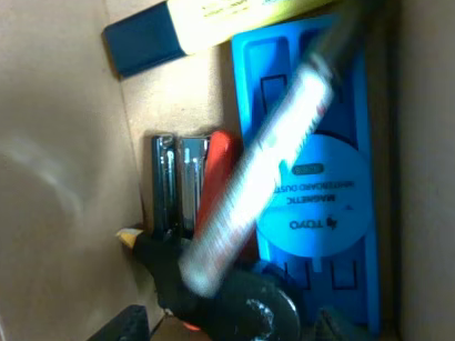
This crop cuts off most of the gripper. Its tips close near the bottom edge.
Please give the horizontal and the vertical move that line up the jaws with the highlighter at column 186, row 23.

2 centimetres left / 7 centimetres up

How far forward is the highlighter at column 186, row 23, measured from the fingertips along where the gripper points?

10 centimetres

